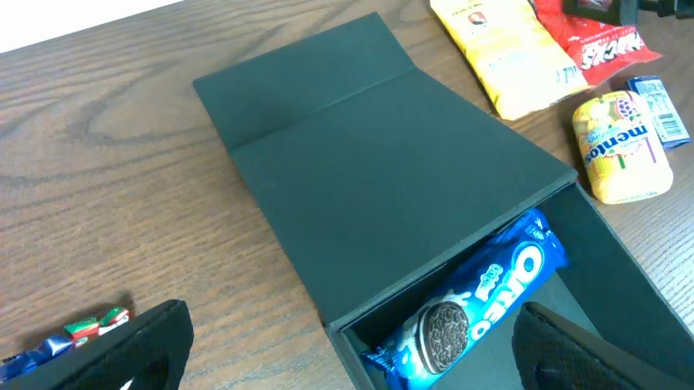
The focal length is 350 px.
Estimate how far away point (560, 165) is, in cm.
25.2
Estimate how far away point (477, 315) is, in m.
0.246
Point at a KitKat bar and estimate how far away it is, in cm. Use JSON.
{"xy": [603, 47], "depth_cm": 37.1}
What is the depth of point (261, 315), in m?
0.267
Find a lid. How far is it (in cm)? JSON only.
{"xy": [388, 173], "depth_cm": 26.3}
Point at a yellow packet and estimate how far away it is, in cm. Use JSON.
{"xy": [528, 74], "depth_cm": 33.4}
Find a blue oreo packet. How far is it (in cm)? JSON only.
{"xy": [495, 281], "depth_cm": 25.7}
